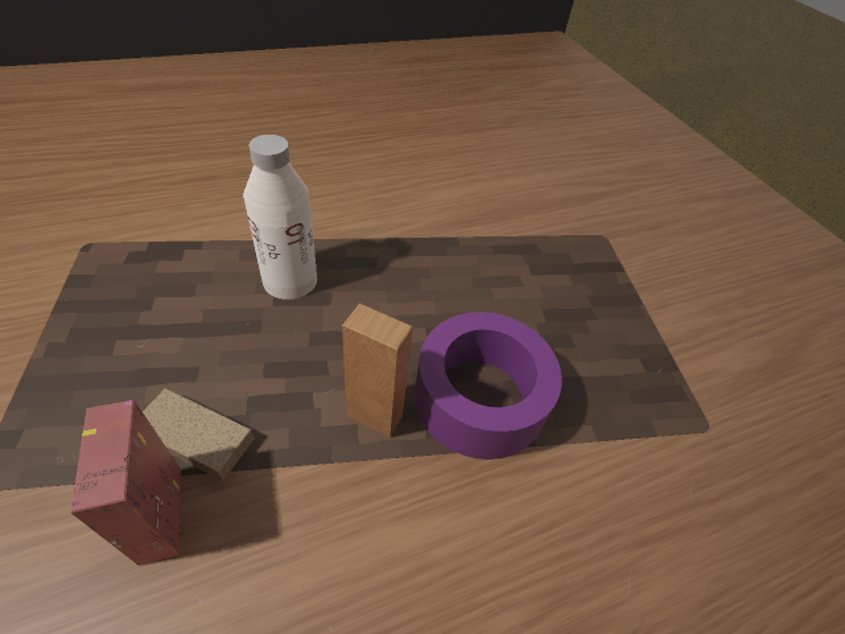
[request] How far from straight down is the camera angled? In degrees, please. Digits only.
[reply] 41
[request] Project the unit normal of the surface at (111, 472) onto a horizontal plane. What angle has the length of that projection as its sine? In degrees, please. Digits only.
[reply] 0
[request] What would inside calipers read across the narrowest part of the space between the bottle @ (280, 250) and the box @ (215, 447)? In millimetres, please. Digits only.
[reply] 134
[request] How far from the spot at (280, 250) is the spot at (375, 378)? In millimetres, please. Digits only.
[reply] 167
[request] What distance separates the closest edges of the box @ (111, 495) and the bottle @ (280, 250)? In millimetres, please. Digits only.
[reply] 182
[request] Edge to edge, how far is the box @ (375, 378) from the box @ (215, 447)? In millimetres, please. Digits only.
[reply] 74
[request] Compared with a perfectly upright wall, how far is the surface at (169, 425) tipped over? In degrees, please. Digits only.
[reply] 90
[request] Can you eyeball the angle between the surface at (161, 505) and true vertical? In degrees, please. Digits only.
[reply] 0
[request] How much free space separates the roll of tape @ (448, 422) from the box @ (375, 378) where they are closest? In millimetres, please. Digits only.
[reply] 14
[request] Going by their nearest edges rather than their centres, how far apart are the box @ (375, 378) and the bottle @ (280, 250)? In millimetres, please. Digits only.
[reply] 130
